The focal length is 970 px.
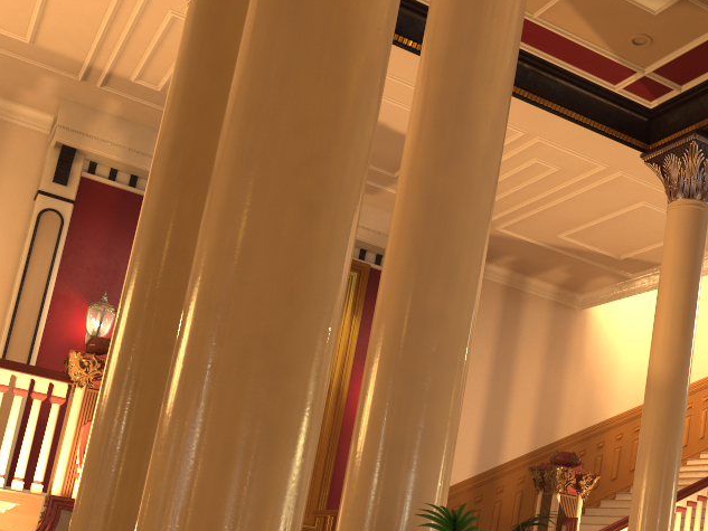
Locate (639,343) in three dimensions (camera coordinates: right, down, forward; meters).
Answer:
(4.28, 1.16, 14.31)

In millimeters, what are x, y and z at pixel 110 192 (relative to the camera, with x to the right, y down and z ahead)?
(-2710, -779, 11181)

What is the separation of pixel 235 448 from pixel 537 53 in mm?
6664

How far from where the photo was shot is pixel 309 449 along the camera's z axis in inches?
81.1

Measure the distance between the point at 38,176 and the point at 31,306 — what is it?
1.57 metres

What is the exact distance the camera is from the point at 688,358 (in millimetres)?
7824

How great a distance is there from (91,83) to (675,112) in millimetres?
5749

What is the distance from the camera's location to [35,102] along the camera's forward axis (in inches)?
434

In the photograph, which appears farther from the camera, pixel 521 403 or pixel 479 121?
pixel 521 403

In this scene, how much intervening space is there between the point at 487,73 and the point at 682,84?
524 centimetres

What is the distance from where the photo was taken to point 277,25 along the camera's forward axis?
226cm

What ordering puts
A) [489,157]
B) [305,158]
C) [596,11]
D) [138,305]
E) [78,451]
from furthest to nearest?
[596,11] > [78,451] > [489,157] > [138,305] > [305,158]

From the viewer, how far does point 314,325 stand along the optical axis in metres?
2.09

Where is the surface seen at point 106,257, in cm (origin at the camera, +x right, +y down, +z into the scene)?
(-272, -6, 1100)

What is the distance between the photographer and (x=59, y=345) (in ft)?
34.7

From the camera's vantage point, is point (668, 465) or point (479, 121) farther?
point (668, 465)

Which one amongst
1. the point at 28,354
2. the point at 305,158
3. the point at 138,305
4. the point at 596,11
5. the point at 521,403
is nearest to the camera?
the point at 305,158

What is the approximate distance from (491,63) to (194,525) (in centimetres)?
213

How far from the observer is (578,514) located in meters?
8.57

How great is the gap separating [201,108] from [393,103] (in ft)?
21.8

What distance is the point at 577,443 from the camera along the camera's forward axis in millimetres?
13453

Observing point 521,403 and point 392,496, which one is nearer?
point 392,496

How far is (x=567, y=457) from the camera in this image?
867cm
